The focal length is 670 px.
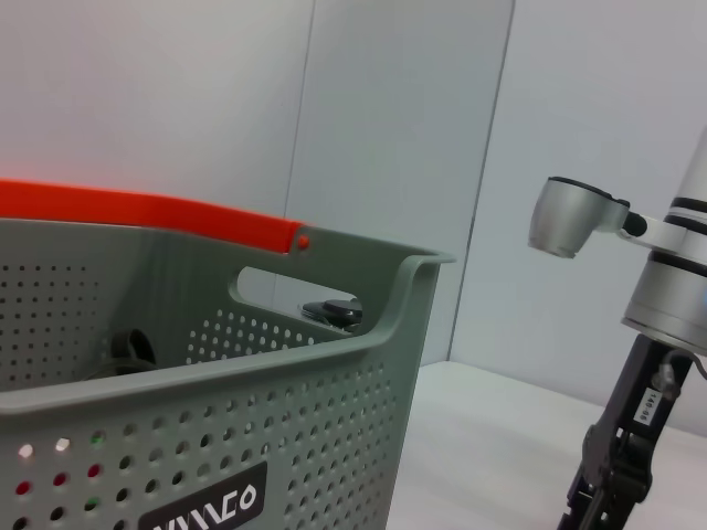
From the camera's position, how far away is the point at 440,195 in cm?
84.9

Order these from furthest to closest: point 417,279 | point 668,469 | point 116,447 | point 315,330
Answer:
point 668,469
point 315,330
point 417,279
point 116,447

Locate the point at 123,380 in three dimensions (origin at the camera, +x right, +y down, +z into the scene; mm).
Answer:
(-64, 32, 194)

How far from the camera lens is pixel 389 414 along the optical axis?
0.339 metres

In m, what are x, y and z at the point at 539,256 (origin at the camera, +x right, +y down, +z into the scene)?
(0.256, -0.017, 0.896)

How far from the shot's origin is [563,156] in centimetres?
87.4

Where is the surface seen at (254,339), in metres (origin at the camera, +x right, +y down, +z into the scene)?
(-0.063, 0.049, 0.465)

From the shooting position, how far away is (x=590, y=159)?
0.858m

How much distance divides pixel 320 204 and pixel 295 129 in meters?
0.083

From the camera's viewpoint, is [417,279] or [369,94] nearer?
[417,279]

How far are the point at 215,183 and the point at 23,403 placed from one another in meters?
0.396

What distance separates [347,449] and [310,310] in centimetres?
26.9

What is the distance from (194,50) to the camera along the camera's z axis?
0.506m

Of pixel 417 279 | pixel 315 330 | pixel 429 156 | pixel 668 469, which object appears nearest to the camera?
pixel 417 279

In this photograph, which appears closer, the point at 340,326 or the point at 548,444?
the point at 340,326

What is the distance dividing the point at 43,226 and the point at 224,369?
26.7 cm

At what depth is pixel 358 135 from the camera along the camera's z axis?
2.250 ft

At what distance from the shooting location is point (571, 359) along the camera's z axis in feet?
2.892

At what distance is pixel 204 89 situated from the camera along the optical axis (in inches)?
20.53

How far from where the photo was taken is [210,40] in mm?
515

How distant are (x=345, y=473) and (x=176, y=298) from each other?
0.754 feet

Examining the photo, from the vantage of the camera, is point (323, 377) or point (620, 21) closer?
point (323, 377)

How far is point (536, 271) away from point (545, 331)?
82mm
